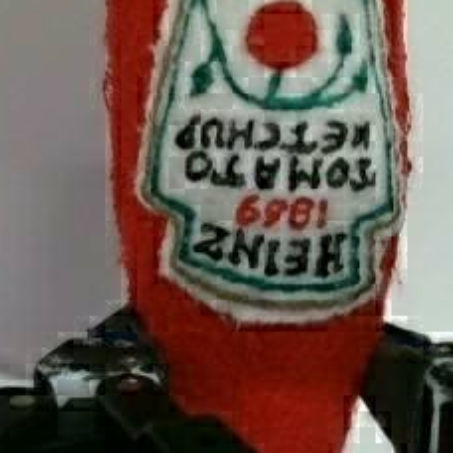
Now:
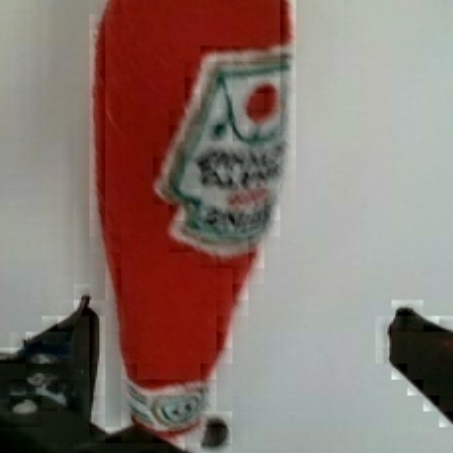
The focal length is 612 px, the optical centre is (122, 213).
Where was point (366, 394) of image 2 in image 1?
out of view
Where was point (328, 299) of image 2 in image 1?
out of view
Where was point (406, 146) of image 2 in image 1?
out of view
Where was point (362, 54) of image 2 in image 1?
out of view
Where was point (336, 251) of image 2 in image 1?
out of view
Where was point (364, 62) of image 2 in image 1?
out of view
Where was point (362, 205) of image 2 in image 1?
out of view
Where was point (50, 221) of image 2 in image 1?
out of view
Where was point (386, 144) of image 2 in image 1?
out of view
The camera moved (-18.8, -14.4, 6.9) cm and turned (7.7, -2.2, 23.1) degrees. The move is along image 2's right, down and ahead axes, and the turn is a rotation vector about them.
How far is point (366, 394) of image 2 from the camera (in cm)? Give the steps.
Same point in image 1: out of view, so can't triangulate
Depth ≈ 22.0 cm
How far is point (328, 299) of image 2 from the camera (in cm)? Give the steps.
Same point in image 1: out of view, so can't triangulate
Depth ≈ 22.3 cm
